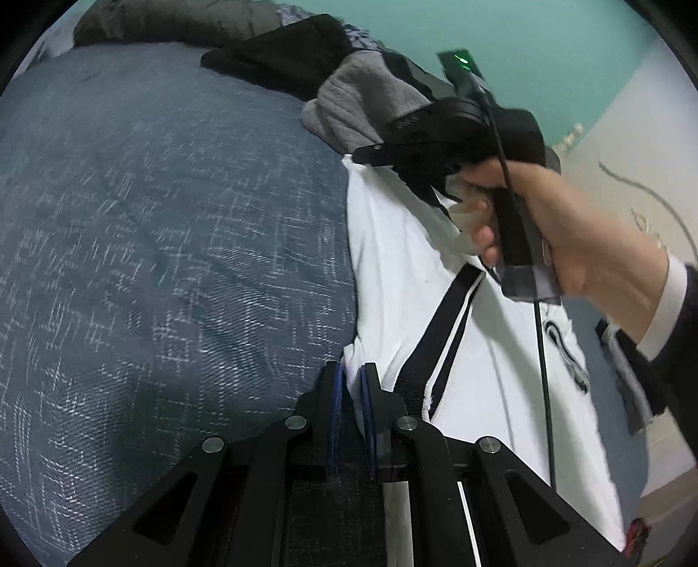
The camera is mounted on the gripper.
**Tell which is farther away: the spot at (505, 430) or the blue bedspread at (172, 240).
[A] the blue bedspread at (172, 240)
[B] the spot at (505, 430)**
[B]

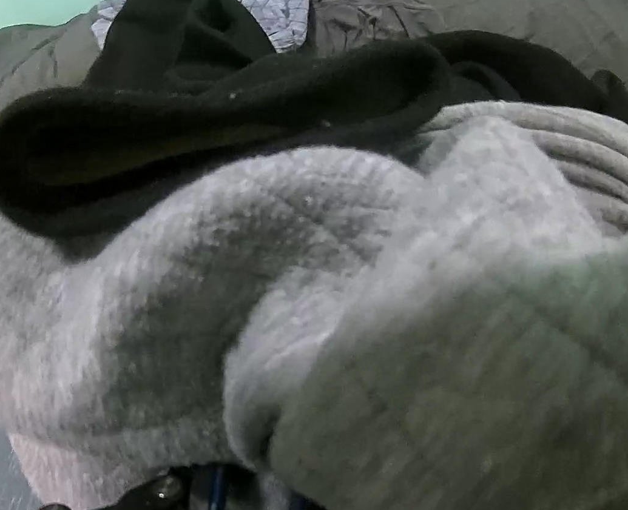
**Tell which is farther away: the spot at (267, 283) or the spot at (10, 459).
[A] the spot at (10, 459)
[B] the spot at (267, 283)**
[A]

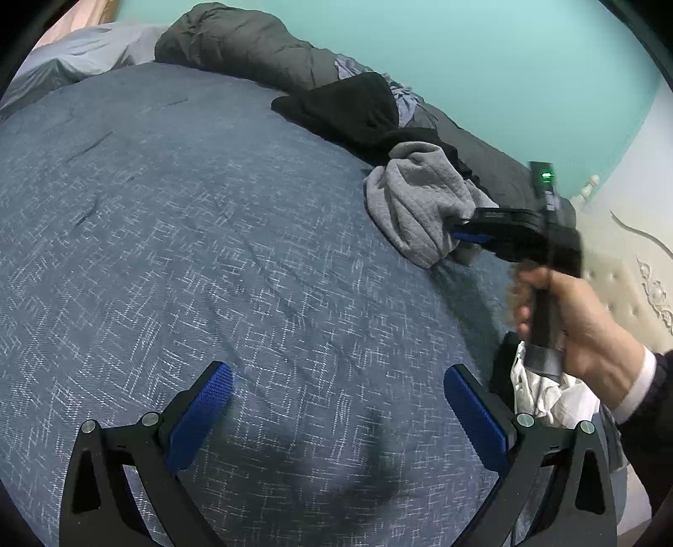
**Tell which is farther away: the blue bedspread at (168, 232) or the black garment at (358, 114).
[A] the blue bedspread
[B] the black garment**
[B]

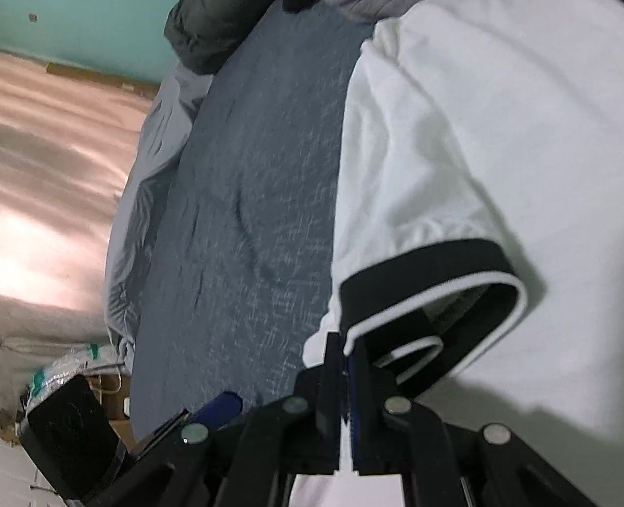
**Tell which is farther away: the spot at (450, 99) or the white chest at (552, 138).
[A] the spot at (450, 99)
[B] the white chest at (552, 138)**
[A]

